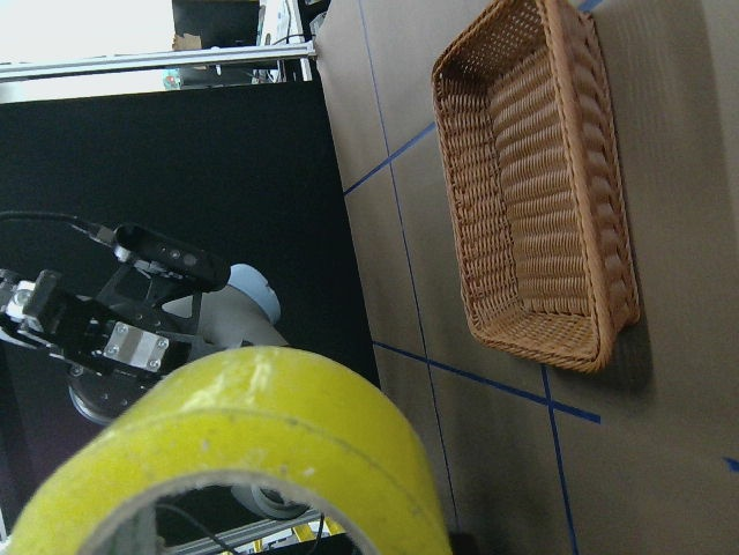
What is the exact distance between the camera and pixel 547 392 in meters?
0.653

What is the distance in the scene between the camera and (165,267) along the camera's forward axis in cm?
45.1

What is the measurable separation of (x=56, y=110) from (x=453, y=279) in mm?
1053

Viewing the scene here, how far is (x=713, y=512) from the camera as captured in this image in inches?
17.46

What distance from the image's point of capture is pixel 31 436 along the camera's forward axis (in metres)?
1.233

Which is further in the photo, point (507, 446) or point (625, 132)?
point (507, 446)

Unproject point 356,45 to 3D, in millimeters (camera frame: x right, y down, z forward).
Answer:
(-30, -472, 1096)

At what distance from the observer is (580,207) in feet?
1.421

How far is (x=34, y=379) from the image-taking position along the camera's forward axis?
48.69 inches

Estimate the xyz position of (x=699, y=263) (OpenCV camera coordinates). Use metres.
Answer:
(0.254, -0.010, 0.412)

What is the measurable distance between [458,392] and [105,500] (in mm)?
865

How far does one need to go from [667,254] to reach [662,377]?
0.368 ft

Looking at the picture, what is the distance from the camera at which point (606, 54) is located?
0.461m

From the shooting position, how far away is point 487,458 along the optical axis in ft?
2.814

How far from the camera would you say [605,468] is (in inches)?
22.60

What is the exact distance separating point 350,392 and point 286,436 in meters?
0.022

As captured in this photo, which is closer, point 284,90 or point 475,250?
point 475,250

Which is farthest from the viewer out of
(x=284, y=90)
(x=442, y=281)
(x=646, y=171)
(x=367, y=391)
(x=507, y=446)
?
(x=284, y=90)

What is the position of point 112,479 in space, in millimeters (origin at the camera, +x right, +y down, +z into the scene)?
(-46, 37, 96)

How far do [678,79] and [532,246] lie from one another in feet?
0.787

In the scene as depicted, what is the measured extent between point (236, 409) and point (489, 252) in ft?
1.879

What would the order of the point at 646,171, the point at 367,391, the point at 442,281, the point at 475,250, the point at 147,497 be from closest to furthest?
1. the point at 147,497
2. the point at 367,391
3. the point at 646,171
4. the point at 475,250
5. the point at 442,281

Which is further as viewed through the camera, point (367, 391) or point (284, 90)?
point (284, 90)
